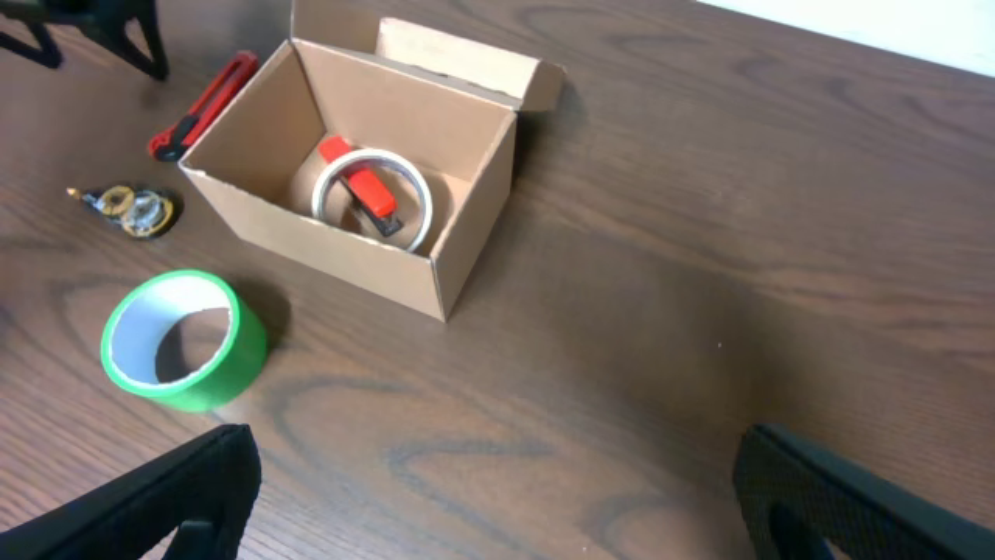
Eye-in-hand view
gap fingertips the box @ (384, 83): 36 cm.
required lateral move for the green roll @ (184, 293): Left.
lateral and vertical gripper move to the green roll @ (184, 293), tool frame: Left 23 cm; down 9 cm.
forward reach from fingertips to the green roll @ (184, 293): 26 cm.
